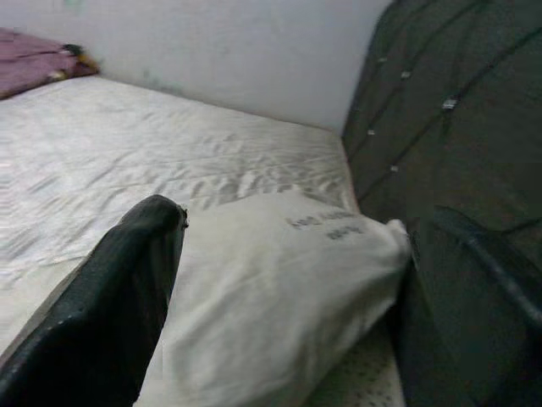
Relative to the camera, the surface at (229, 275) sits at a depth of 15.2 inches.
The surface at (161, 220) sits 3.3 inches from the camera.
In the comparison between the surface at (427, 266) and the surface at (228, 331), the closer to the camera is the surface at (427, 266).
